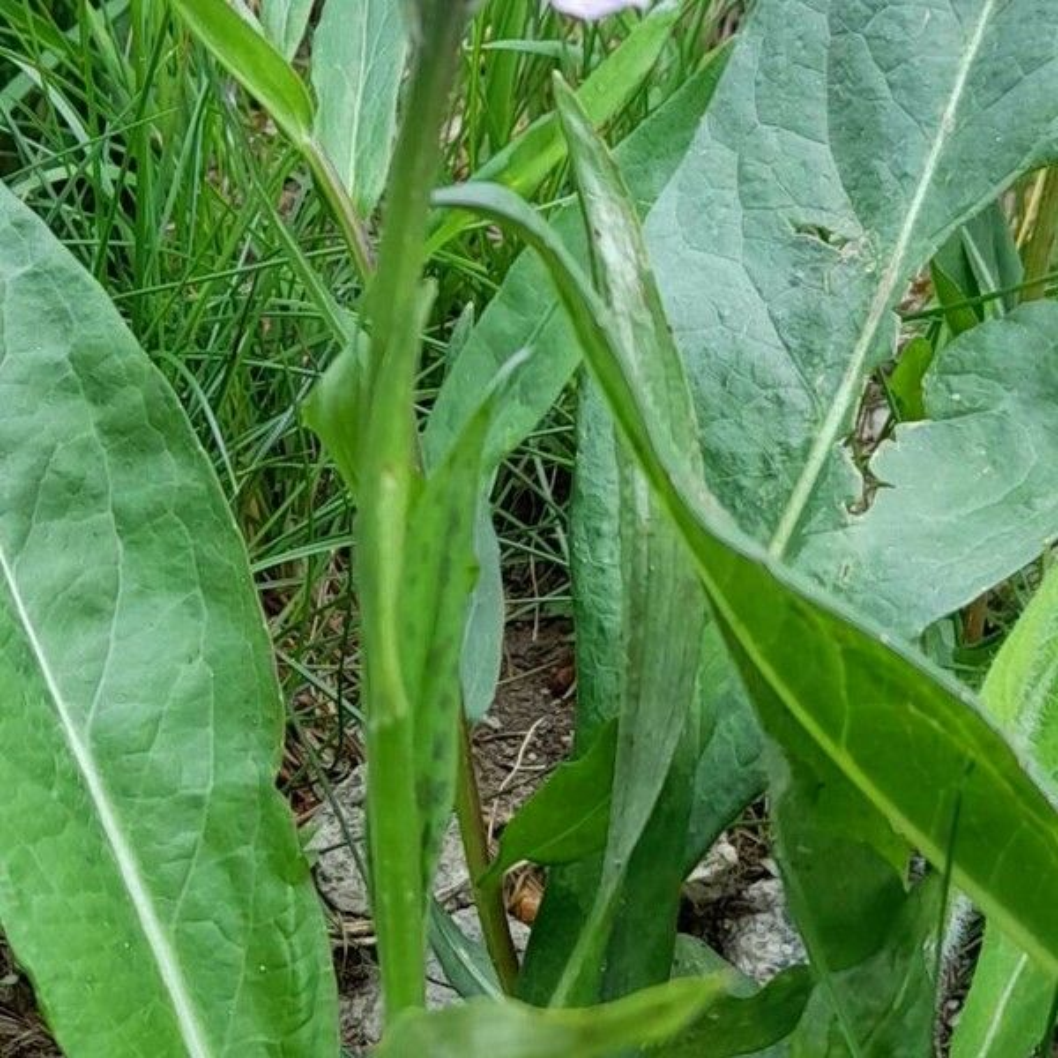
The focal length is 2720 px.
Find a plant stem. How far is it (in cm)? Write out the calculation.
Position in the image: (480, 864)
Edges: (462, 716), (508, 991)
Span in pixels = √((508 − 462)² + (991 − 716)²) = 279 px
True span ≈ 5.9 cm
Distance = focal length × true span ÷ span in pixels = 2720 × 5.9 ÷ 279 = 57.5 cm
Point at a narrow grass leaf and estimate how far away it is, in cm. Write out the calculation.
Position in the image: (547, 133)
Edges: (431, 245), (674, 20)
Span in pixels = √((674 − 431)² + (245 − 20)²) = 331 px
True span ≈ 7.3 cm
Distance = focal length × true span ÷ span in pixels = 2720 × 7.3 ÷ 331 = 60.0 cm
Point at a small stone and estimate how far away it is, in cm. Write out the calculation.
Position in the image: (346, 866)
Edges: (314, 833), (469, 891)
Span in pixels = √((469 − 314)² + (891 − 833)²) = 165 px
True span ≈ 4.3 cm
Distance = focal length × true span ÷ span in pixels = 2720 × 4.3 ÷ 165 = 70.9 cm
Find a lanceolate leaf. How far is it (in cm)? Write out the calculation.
Position in the image: (648, 561)
Edges: (556, 81), (669, 963)
Span in pixels = √((669 − 556)² + (963 − 81)²) = 889 px
True span ≈ 16.4 cm
Distance = focal length × true span ÷ span in pixels = 2720 × 16.4 ÷ 889 = 50.2 cm
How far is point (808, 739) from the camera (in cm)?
49.2
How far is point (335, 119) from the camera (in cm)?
60.6
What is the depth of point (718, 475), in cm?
58.1
